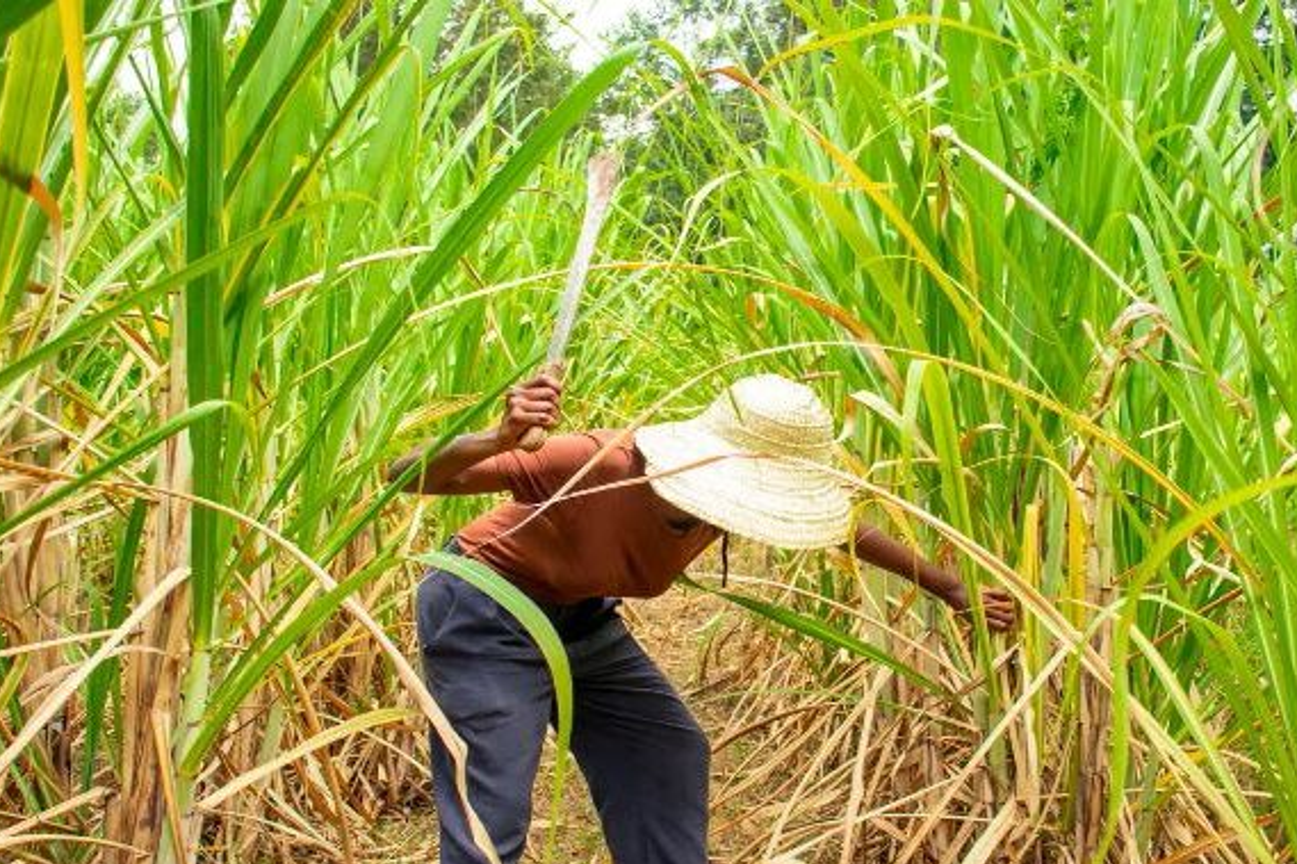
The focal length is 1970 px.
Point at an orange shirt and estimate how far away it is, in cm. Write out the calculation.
Location: (582, 525)
Endpoints: (457, 532), (716, 539)
Size in the image = √((716 - 457)² + (539 - 532)²) = 259 px
Actual size ≈ 59.7 cm
Depth = focal length · actual size / size in the image = 1970 · 59.7 / 259 = 454.1 cm
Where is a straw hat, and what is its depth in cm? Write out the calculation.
Location: (755, 466)
Endpoints: (639, 429), (851, 498)
Size in the image = √((851 - 639)² + (498 - 429)²) = 223 px
Actual size ≈ 45.3 cm
Depth = focal length · actual size / size in the image = 1970 · 45.3 / 223 = 400.2 cm
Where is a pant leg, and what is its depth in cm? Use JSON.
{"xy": [643, 785], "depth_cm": 496.2}
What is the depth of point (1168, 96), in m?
3.46
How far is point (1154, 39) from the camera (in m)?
3.42
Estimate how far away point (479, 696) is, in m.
4.60
